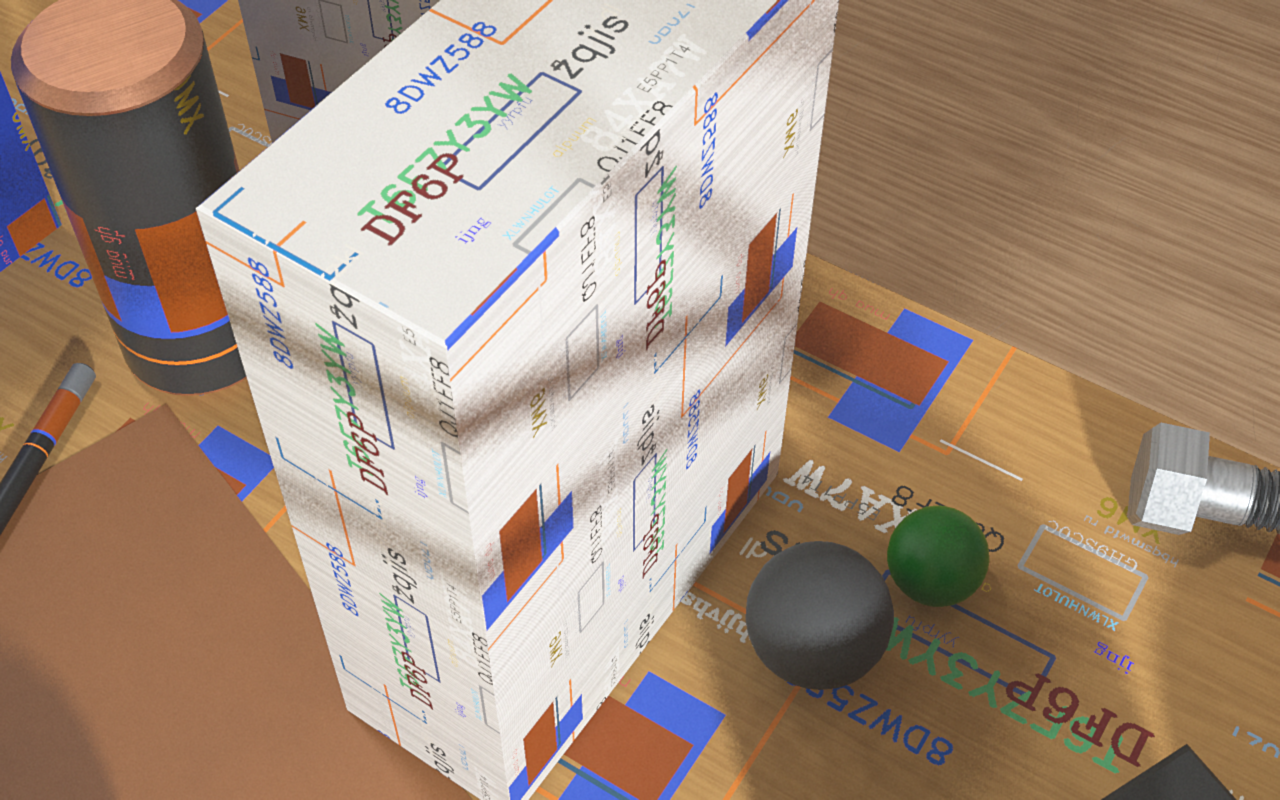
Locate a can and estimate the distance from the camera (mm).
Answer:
[138,174], 460 mm

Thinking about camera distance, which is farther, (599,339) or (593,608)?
(593,608)

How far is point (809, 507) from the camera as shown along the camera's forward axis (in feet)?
1.71

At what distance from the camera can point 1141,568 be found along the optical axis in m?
0.51

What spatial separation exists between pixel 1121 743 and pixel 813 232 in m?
1.14

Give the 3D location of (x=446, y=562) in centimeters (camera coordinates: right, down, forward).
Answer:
(-4.2, 3.5, 35.4)

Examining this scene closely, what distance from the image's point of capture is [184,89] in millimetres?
451

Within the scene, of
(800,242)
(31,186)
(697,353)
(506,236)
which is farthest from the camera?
(31,186)

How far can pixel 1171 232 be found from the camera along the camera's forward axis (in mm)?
1583

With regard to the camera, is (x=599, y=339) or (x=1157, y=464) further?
(x=1157, y=464)

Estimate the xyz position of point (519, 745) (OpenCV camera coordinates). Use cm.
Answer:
(-3.2, 9.1, 42.8)

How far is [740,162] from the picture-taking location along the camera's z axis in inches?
14.50

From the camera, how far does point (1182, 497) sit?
1.619 ft

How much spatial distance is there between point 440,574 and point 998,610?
20.7 cm

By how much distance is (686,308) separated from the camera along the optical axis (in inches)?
15.06

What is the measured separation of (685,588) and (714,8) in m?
0.21

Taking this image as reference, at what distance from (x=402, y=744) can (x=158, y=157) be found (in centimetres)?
18.1

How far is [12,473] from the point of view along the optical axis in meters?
0.52
